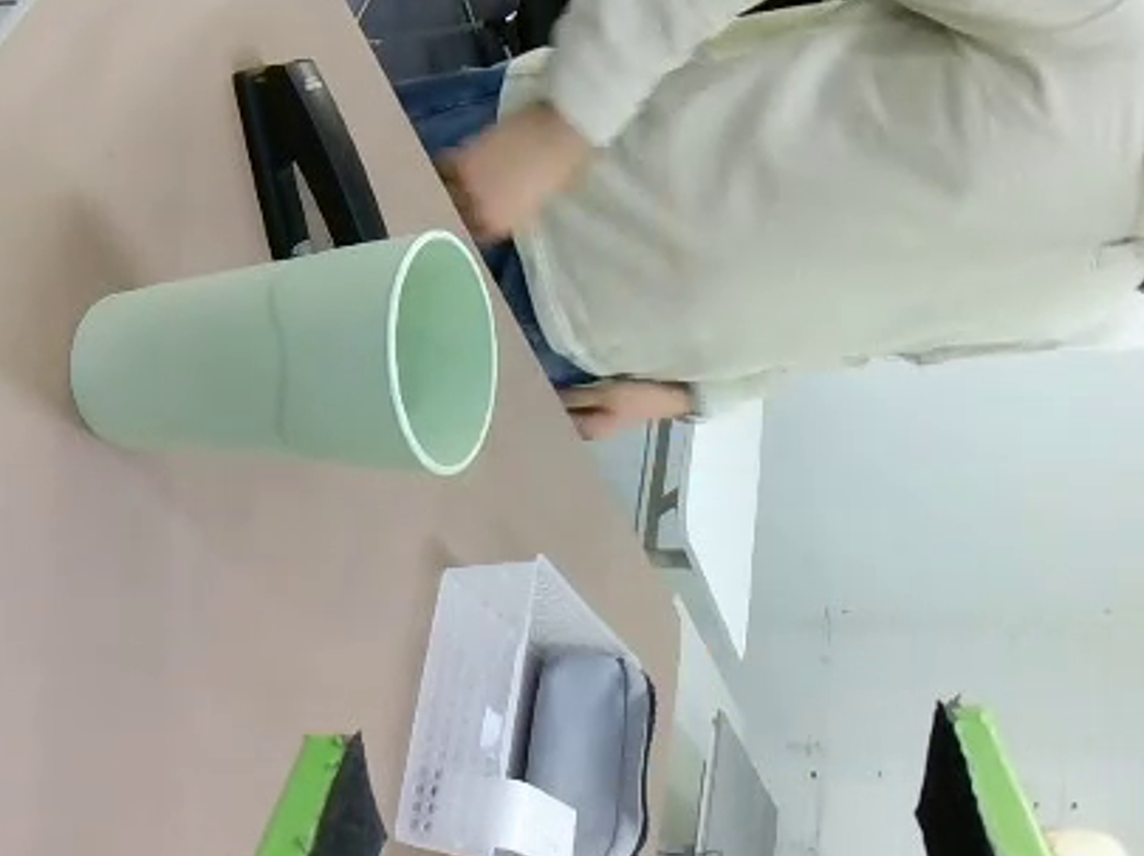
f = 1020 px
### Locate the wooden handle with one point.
The camera can't see the wooden handle from here.

### Estimate depth: the cup at 289,357. [centimeters]
~33.5 centimeters

